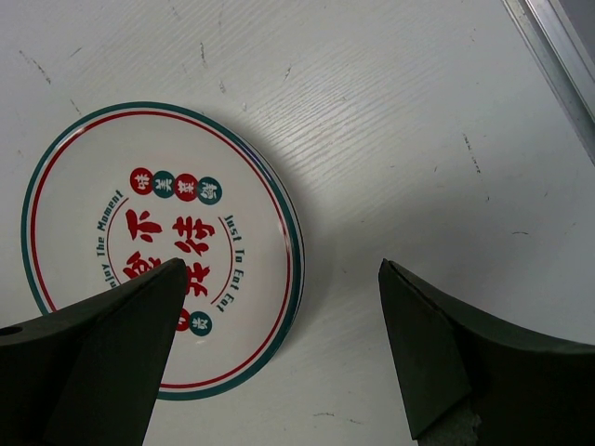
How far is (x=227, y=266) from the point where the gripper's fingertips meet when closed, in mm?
105

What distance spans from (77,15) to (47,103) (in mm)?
67

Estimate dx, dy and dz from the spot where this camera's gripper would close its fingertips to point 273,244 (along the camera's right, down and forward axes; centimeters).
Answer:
(-0.9, -0.6, 8.0)

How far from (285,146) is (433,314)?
0.172 m

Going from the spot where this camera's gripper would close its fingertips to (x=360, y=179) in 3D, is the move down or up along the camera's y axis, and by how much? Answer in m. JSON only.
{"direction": "up", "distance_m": 0.048}

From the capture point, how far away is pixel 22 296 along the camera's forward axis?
0.305m

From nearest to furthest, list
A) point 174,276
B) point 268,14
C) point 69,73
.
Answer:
point 174,276, point 268,14, point 69,73

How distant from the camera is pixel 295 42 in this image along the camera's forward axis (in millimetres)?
230

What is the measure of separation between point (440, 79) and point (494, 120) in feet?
0.133

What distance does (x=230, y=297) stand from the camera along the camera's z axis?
0.818 ft

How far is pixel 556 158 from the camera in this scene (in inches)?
8.40

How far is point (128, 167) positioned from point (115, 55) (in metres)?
0.083

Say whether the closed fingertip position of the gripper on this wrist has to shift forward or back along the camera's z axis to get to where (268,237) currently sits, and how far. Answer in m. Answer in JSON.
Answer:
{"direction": "forward", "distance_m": 0.081}

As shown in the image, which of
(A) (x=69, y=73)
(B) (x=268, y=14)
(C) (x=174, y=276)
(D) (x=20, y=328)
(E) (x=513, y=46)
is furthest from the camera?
(A) (x=69, y=73)

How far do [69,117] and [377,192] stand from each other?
23.3cm

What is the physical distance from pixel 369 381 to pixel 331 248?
0.331 feet

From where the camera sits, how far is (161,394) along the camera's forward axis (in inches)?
10.01

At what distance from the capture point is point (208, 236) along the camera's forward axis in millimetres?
245

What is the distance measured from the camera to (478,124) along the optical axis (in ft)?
0.716

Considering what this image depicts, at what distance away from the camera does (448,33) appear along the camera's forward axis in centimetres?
21.3

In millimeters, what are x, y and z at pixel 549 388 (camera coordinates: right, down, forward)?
(37, 24, 53)

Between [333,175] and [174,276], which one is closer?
[174,276]

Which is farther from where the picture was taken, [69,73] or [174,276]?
[69,73]

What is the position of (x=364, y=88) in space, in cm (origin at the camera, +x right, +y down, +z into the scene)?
(4.2, -8.7, 22.7)

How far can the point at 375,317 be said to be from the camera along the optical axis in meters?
0.251

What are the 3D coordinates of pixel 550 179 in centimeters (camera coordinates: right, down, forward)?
(15.2, -2.9, 21.6)
